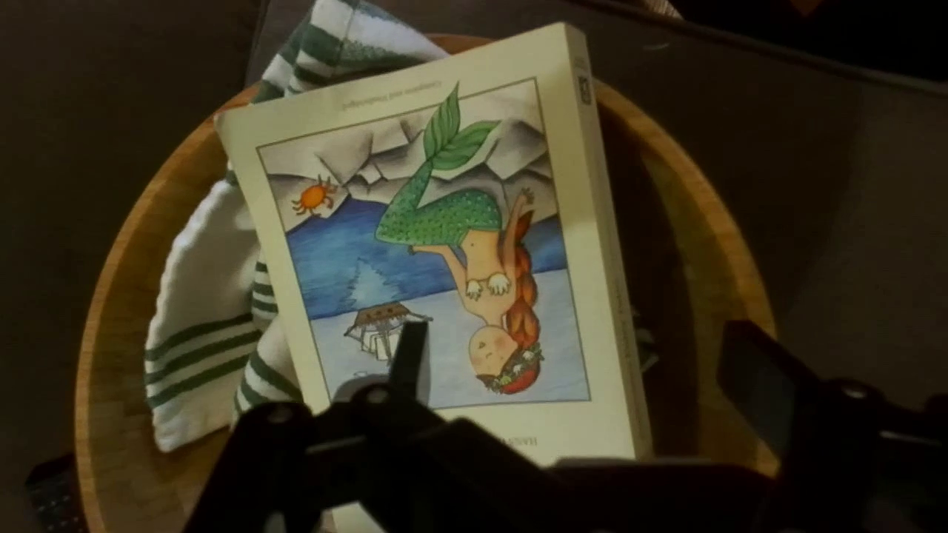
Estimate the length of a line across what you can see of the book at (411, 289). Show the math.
Physical span ≈ 13.2 cm
Edge pixels: (282, 324), (617, 235)
Span in the image = √((617 - 282)² + (324 - 235)²) = 347 px
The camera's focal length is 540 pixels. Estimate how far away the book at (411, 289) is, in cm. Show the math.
Distance from the camera = focal length · physical span / span in the image = 540 · 13.2 / 347 = 20.5 cm
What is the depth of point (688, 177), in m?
0.187
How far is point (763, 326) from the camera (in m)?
0.176
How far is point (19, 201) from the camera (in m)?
0.396
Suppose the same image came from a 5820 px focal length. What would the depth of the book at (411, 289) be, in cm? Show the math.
Distance from the camera = focal length · physical span / span in the image = 5820 · 13.2 / 347 = 221.4 cm
